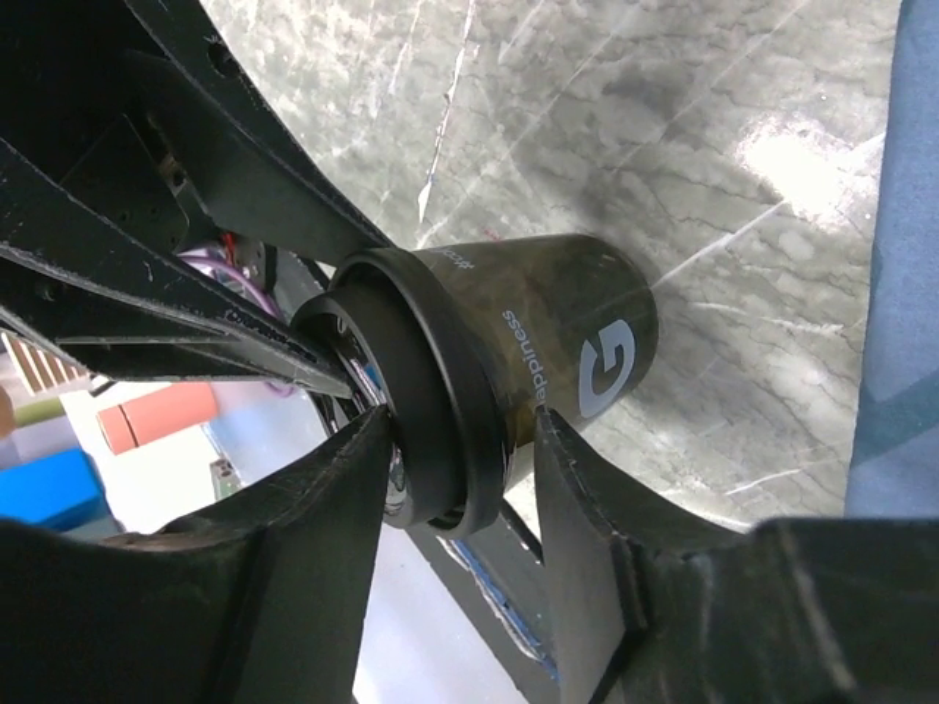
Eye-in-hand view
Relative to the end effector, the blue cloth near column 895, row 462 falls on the right.
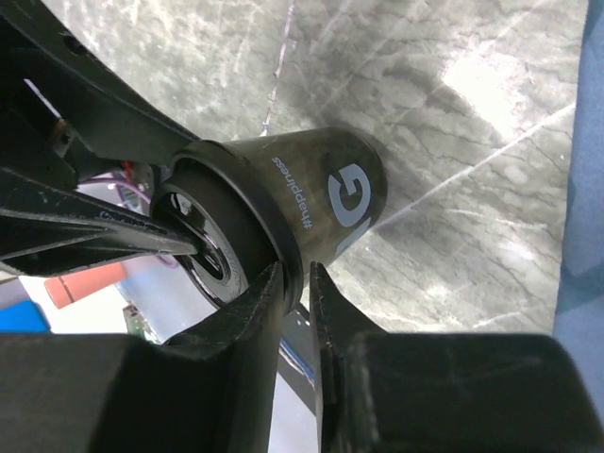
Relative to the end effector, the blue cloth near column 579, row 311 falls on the right.
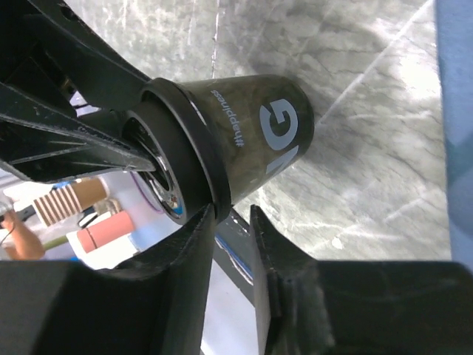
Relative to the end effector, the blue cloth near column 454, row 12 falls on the right.
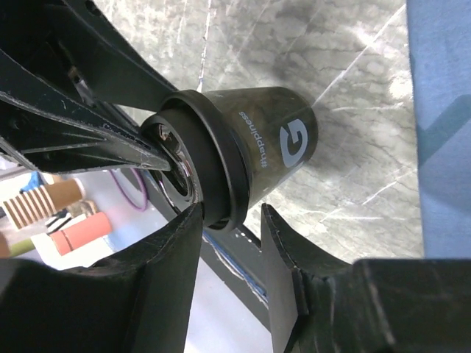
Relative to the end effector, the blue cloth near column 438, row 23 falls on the right.
